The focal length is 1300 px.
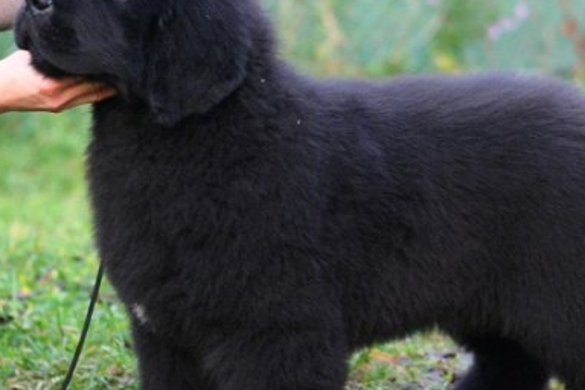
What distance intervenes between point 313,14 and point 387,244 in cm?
445

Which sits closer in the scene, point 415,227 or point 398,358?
point 415,227

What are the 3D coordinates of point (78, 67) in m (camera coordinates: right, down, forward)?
(-0.41, -0.25, 2.54)

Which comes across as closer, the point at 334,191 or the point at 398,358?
the point at 334,191

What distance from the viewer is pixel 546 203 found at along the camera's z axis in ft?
9.36

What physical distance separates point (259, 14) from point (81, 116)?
3918mm

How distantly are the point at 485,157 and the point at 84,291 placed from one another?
178 cm

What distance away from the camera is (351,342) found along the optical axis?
9.32 feet

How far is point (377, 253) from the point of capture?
281 cm

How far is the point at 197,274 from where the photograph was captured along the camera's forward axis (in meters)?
2.62

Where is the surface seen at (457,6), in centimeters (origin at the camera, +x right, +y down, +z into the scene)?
(93, -106, 729)

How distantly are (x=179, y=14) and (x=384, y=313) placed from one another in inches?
31.4

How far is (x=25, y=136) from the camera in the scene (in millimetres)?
6319

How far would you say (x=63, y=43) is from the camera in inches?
99.0

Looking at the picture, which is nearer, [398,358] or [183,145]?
[183,145]

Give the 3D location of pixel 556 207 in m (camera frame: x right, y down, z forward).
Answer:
(0.58, 0.03, 2.85)

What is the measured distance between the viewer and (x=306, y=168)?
2.70 meters

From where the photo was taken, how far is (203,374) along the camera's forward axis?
2.83 meters

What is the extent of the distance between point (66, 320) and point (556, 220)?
1667 millimetres

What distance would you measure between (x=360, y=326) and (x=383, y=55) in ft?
15.1

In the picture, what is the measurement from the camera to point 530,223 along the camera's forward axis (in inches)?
112
